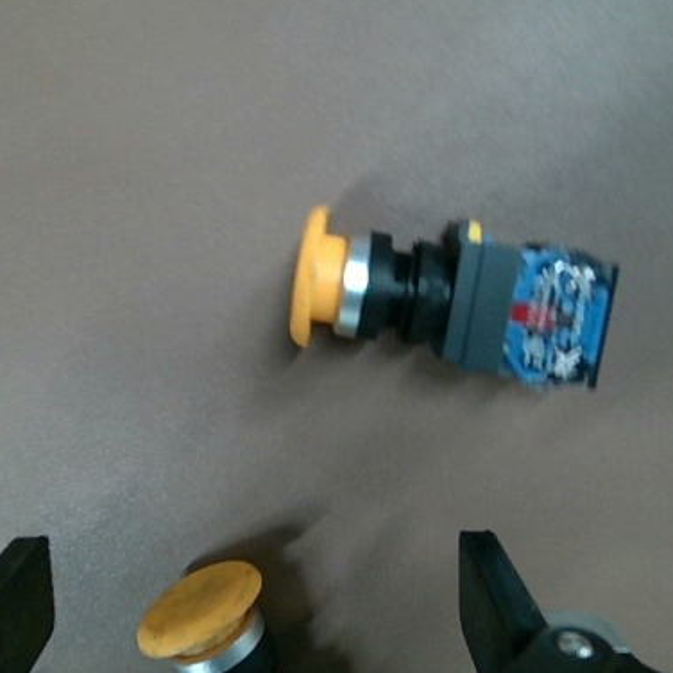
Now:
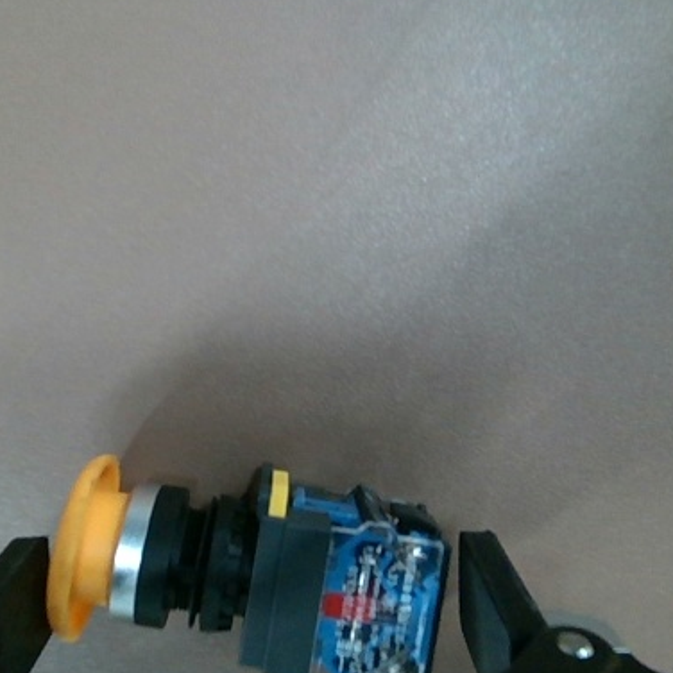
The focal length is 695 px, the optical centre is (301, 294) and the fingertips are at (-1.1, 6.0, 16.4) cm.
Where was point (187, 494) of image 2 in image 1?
[391, 241]
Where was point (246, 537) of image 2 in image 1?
[447, 267]
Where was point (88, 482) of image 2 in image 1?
[319, 222]
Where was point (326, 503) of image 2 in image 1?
[512, 244]
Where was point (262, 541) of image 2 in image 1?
[464, 264]
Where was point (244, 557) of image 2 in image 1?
[446, 282]
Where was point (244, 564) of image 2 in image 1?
[446, 287]
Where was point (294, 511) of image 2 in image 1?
[487, 244]
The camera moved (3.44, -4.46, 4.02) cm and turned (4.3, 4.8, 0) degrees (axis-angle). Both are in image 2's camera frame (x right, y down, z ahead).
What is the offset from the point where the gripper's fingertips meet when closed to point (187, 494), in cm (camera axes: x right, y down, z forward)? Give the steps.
Match in image 1: (391, 241)
Lens distortion: small
With the camera's turn undone = (391, 241) rotated by (-4.3, -4.8, 0) degrees = (332, 293)
Parallax in y = 293 - 494 = -201 px
Pixels from centre = 293 - 294 = -1 px
Depth = (focal length * move down - pixels from centre * move ahead) / parallax = (695 * (-4.46) - (-1) * 4.02) / (-201) = (-3099.7 - (-4.02)) / (-201) = -3095.68 / (-201) = 15.4 cm
Right of the camera = (x - centre x) * depth / focal length = (187 - 301) * 15.4 / 695 = -2.5 cm
Down from the camera = (y - centre y) * depth / focal length = (494 - 294) * 15.4 / 695 = 4.4 cm
From the fingertips = (right, down, depth) - fingertips = (-2.5, 4.4, 15.4) - (-1.1, 6.0, 16.4) = (-1.4, -1.6, -1.0) cm
Between the fingers? maybe
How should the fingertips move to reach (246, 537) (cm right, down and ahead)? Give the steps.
Match in image 1: (447, 267)
Lens distortion: small
With the camera's turn undone = (447, 267) rotated by (-4.3, -4.8, 0) degrees = (387, 319)
Parallax in y = 319 - 537 = -218 px
Pixels from centre = 319 - 294 = 25 px
Depth = (focal length * move down - pixels from centre * move ahead) / parallax = (695 * (-4.46) - 25 * 4.02) / (-218) = (-3099.7 - 100.5) / (-218) = -3200.2 / (-218) = 14.7 cm
Right of the camera = (x - centre x) * depth / focal length = (246 - 301) * 14.7 / 695 = -1.2 cm
Down from the camera = (y - centre y) * depth / focal length = (537 - 294) * 14.7 / 695 = 5.1 cm
From the fingertips = (right, down, depth) - fingertips = (-1.2, 5.1, 14.7) - (-1.1, 6.0, 16.4) = (-0.1, -0.9, -1.7) cm
Between the fingers? yes
